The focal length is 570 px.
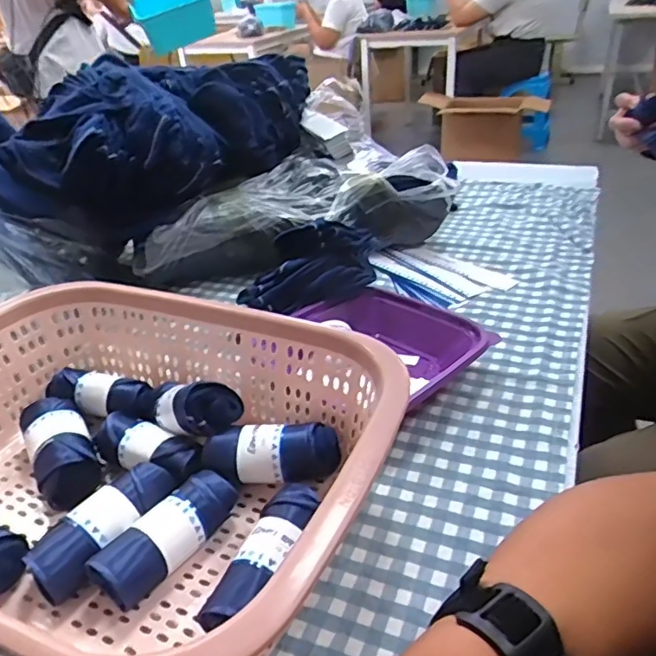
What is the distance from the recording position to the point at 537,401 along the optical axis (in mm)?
507

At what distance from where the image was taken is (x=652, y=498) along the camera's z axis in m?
0.33

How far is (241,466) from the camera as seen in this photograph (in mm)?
420

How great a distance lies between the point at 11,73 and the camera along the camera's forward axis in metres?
1.92

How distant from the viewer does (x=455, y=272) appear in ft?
2.40

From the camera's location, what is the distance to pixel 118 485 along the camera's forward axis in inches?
15.61

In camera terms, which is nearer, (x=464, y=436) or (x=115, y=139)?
(x=464, y=436)

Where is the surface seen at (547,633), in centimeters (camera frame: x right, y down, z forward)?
(10.0, 13.9, 25.9)

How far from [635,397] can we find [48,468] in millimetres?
991

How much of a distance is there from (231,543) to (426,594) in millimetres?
138

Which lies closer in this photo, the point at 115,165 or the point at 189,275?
the point at 115,165

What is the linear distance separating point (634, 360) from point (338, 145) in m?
0.66

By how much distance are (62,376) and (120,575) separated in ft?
0.76

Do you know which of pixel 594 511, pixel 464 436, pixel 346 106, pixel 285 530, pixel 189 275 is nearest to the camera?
pixel 594 511

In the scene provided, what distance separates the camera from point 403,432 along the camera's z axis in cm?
48.5

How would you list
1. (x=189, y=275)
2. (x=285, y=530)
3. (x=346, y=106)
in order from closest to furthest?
(x=285, y=530)
(x=189, y=275)
(x=346, y=106)

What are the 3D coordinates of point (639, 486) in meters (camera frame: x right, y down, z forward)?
(0.182, 0.093, 0.333)

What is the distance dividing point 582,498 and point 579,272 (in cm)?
44.2

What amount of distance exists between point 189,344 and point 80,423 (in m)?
0.11

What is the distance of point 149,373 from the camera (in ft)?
1.74

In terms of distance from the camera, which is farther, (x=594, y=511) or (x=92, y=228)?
(x=92, y=228)

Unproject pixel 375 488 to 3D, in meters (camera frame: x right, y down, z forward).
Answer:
(0.036, 0.123, 0.436)

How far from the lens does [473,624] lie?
254 millimetres
